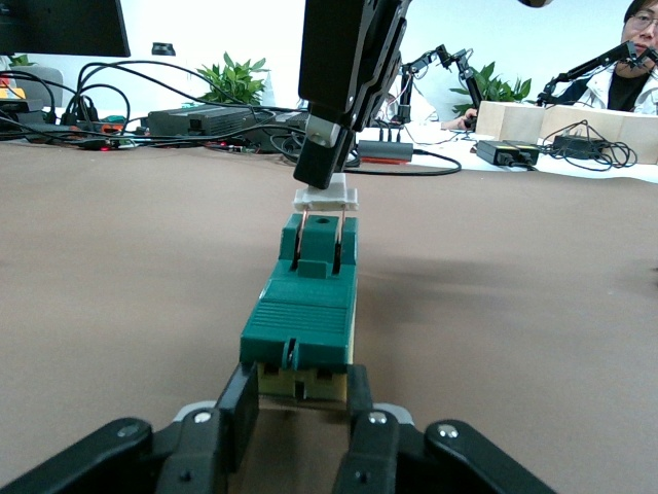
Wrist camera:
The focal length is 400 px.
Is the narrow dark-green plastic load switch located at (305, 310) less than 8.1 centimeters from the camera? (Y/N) N
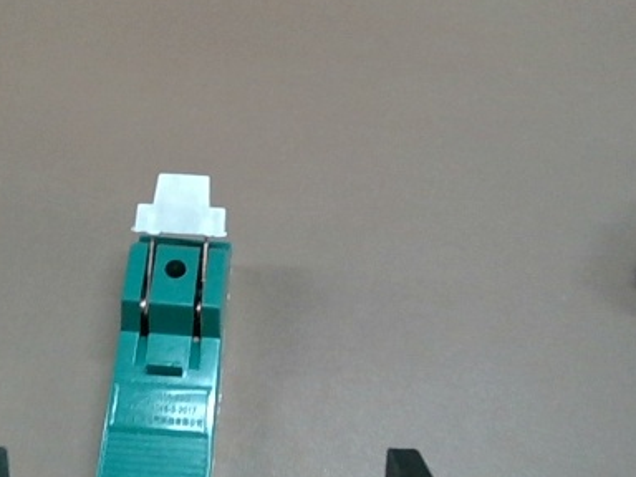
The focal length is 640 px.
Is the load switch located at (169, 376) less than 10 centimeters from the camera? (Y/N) N
